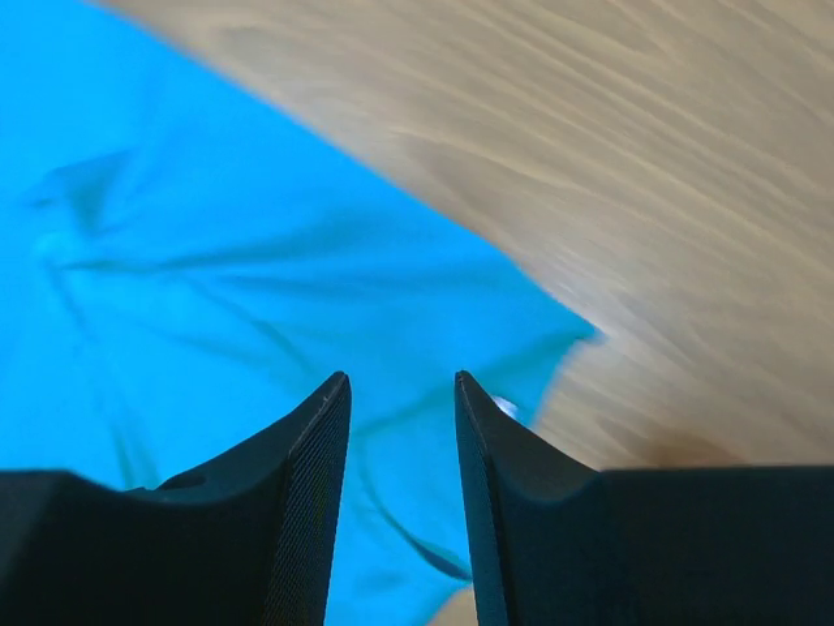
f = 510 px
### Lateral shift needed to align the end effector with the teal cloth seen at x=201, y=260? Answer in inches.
Close to 4.1 inches to the left.

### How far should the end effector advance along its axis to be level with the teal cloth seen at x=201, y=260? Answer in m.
0.109 metres.

